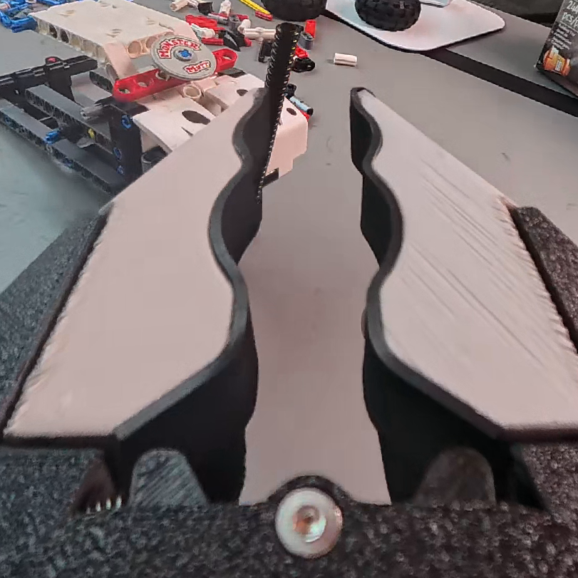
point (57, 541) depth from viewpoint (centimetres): 5.8
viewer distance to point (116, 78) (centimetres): 19.5
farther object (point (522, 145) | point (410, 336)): point (522, 145)
